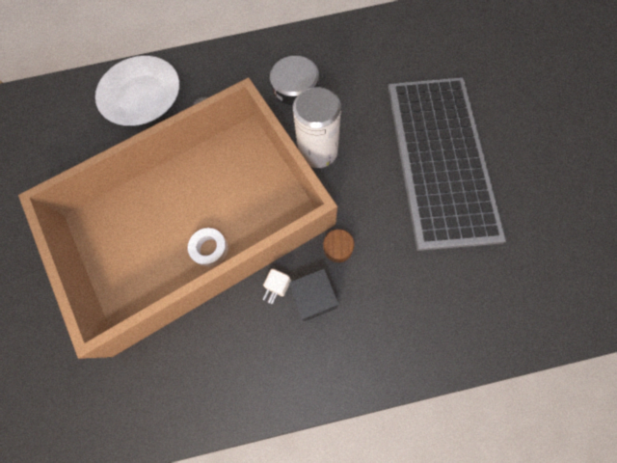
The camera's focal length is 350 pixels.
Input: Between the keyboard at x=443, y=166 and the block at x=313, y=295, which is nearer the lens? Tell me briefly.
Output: Closer: the block
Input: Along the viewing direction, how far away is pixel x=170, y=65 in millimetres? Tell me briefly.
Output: Depth: 649 mm.
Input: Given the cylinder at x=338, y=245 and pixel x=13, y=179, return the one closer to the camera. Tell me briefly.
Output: Should be the cylinder at x=338, y=245.
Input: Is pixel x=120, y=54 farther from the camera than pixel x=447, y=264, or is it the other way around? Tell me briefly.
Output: Pixel x=120, y=54, it's more distant.
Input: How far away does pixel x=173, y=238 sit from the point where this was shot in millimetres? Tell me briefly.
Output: Somewhere near 559 mm.
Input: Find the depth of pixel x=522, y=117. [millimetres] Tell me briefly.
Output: 606 mm, roughly.
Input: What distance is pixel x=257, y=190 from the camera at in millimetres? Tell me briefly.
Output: It's roughly 579 mm from the lens.
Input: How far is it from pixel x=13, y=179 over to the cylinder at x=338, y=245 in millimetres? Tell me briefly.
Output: Looks like 568 mm.
